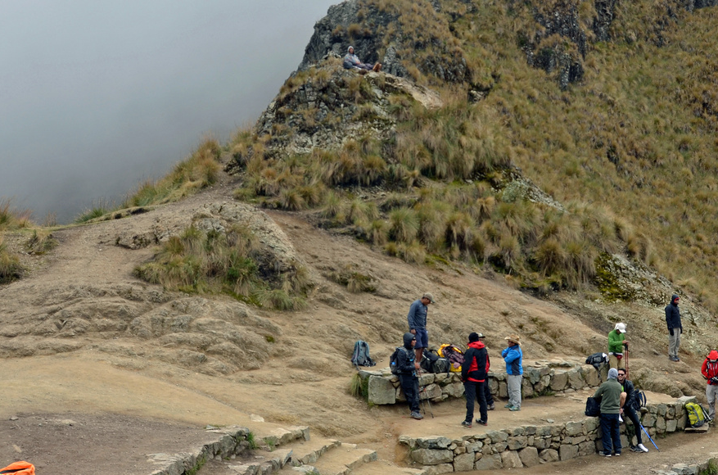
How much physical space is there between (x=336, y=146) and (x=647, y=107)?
28.5 metres

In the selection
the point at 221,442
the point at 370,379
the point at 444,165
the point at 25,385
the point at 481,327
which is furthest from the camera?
the point at 444,165

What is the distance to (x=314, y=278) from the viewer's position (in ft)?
64.3

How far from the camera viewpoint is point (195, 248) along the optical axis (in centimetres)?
1867

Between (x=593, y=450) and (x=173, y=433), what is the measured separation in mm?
8663

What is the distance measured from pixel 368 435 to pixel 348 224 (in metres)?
10.1

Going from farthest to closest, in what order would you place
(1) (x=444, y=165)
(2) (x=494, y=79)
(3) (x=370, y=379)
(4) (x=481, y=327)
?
(2) (x=494, y=79) > (1) (x=444, y=165) > (4) (x=481, y=327) > (3) (x=370, y=379)

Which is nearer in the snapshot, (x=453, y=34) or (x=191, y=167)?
(x=191, y=167)

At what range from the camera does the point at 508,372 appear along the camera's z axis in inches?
609

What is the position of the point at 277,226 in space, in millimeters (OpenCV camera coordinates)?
(-2236, -362, 20845)

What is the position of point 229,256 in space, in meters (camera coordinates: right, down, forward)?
(-3.18, 0.43, 18.69)

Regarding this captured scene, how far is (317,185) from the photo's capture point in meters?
24.2

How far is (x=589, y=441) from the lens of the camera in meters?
14.8

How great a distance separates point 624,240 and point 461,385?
12.7 meters

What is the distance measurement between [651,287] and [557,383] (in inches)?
364

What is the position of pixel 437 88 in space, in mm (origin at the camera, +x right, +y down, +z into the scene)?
(3814, -7229, 34214)

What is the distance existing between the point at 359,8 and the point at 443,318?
28123mm

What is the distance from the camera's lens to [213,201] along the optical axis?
22.3 meters

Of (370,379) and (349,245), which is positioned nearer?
(370,379)

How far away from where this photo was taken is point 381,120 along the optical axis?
2676 centimetres

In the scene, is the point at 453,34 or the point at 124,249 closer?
the point at 124,249

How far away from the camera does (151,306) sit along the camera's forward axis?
16.9 meters

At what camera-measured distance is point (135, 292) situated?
1713 cm
